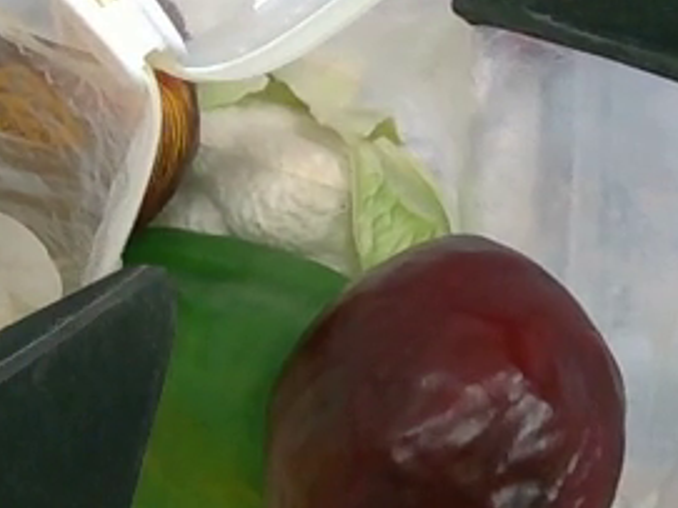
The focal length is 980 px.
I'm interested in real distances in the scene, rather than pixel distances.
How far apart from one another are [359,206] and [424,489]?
0.132 m

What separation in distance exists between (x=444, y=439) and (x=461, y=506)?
0.039 ft

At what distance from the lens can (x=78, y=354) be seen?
4.88 inches

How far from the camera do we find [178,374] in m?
0.246

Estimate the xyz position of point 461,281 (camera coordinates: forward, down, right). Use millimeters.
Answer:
(190, 5, 24)

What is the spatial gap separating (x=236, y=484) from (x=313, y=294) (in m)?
0.050

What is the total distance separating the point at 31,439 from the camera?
113 millimetres

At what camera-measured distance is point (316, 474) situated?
18.1cm

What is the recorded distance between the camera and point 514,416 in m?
0.171

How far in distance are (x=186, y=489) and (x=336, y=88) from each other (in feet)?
0.430

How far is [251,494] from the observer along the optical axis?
236 mm

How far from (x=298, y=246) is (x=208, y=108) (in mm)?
51

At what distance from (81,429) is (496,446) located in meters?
0.074

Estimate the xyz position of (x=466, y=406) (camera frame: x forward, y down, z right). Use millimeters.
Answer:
(171, 26, 22)

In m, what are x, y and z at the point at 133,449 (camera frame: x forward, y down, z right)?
(0.143, 0.027, -0.028)

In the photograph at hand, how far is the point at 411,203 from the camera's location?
296 millimetres

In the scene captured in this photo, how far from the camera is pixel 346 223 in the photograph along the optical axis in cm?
29.0

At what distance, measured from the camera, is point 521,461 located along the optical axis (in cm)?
17.0
